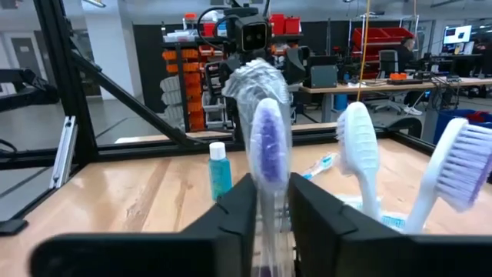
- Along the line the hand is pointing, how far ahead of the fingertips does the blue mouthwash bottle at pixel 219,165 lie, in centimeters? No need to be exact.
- 22 centimeters
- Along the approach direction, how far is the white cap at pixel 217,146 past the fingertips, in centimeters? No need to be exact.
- 23 centimeters
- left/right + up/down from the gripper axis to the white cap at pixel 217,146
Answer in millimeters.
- Left by 54 millimeters, down by 79 millimeters
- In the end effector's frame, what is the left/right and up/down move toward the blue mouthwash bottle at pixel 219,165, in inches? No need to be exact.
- Left by 2 inches, down by 4 inches
